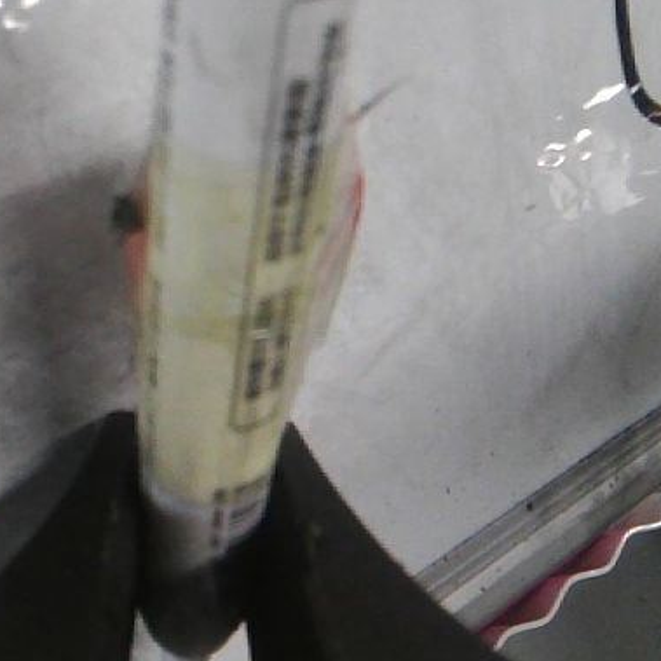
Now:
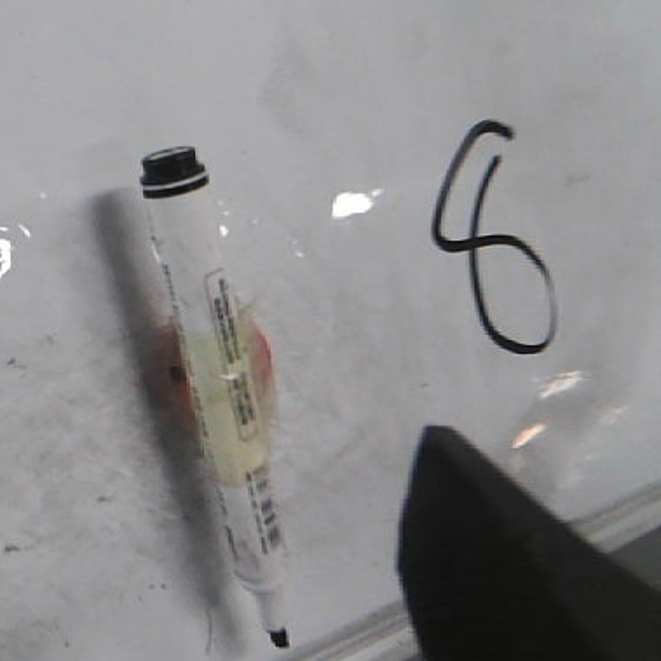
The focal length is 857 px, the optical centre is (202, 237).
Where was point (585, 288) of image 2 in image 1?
out of view
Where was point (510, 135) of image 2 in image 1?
out of view
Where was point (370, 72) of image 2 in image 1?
out of view
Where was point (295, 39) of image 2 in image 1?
out of view
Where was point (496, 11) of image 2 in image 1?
out of view
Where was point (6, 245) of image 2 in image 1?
out of view
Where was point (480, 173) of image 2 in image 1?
out of view
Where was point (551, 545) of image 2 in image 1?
on the gripper
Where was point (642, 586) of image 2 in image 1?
on the gripper
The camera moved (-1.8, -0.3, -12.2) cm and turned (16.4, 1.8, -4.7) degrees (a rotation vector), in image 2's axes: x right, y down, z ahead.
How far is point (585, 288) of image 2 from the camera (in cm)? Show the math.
Same point in image 1: out of view, so can't triangulate
Depth by eye ≈ 33.0 cm
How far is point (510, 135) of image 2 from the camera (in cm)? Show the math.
Same point in image 1: out of view, so can't triangulate
Depth by eye ≈ 29.8 cm
